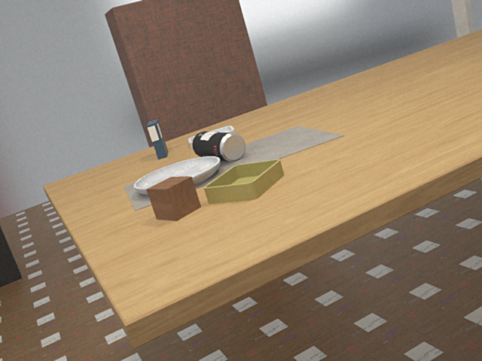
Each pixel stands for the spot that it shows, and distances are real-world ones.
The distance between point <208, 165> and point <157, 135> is 0.263 meters.
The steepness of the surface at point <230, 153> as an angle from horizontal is 90 deg.
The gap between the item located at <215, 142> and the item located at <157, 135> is 0.156 meters.
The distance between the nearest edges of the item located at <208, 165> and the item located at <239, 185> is 0.058 meters.
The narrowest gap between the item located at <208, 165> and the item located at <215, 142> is 0.007 meters.
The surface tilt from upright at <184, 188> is 0 deg.
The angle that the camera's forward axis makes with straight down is 75 deg.
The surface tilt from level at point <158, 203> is 90 deg.
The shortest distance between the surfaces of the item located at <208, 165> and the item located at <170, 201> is 0.066 meters.
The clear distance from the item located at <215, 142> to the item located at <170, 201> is 0.184 meters.
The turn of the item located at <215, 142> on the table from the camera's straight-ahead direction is 25 deg.
